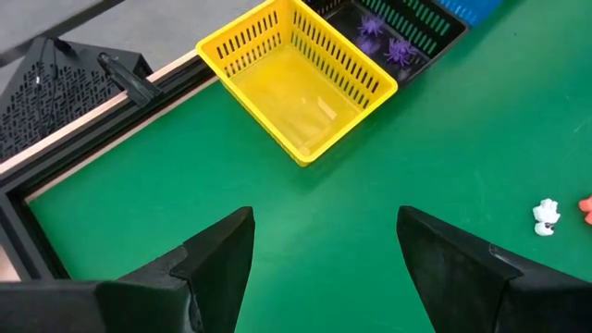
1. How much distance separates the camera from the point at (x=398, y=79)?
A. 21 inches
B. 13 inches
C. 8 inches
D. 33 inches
B
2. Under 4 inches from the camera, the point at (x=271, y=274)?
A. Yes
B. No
B
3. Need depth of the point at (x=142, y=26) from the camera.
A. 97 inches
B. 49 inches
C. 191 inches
B
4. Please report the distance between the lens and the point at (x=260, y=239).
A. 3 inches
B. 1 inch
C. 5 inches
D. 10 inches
D
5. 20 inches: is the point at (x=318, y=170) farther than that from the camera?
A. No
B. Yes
A
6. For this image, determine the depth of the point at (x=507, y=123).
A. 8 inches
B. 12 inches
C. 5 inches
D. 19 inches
B
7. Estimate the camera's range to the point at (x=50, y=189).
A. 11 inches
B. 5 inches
A
